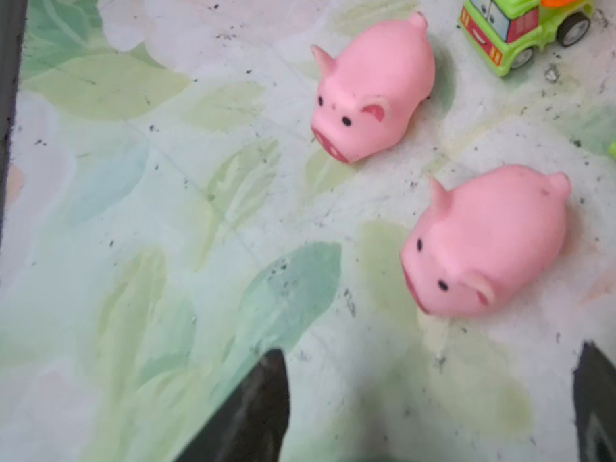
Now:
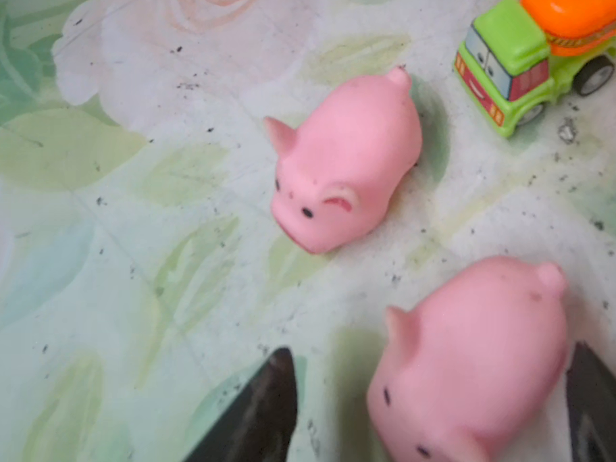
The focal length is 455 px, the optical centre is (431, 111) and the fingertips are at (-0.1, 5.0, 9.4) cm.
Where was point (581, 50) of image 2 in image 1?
[564, 2]
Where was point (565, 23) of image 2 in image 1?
out of view
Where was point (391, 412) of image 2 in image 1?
[421, 256]
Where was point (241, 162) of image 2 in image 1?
[277, 97]
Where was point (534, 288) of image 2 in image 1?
[545, 186]
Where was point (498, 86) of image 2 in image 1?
[498, 30]
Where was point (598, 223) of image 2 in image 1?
[576, 141]
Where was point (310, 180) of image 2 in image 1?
[349, 94]
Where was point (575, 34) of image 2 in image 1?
out of view
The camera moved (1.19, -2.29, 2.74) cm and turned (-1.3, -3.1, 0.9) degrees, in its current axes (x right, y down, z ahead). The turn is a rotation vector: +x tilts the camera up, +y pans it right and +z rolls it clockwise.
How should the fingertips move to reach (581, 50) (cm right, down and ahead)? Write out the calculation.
Same point in image 1: (564, 2)
Lens distortion: small
Without the rotation = (564, 2) rotated by (1.3, 3.1, -0.9) degrees = (590, -13)
Parallax in y = -13 - 50 = -63 px
Pixels from centre = -13 - 111 = -124 px
Depth = (focal length · move down - pixels from centre · move ahead) / parallax = (455 · (-2.29) - (-124) · 2.74) / (-63) = (-1041.95 - (-339.76)) / (-63) = -702.19 / (-63) = 11.1 cm
Right of the camera = (x - centre x) · depth / focal length = (581 - 431) · 11.1 / 455 = 3.7 cm
Down from the camera = (y - centre y) · depth / focal length = (50 - 111) · 11.1 / 455 = -1.5 cm
From the fingertips = (right, down, depth) - fingertips = (3.7, -1.5, 11.1) - (-0.1, 5.0, 9.4) = (3.8, -6.5, 1.7) cm
Would the fingertips close on that exact spot? no
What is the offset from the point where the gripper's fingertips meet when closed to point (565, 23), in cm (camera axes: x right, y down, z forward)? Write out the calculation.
Same point in image 1: out of view, so can't triangulate
Depth ≈ 11.2 cm
Right of the camera ≈ 3.3 cm
Down from the camera ≈ -2.0 cm
From the fingertips = (right, down, depth) - fingertips = (3.3, -2.0, 11.2) - (-0.1, 5.0, 9.4) = (3.4, -7.0, 1.8) cm
Would the fingertips close on that exact spot? no
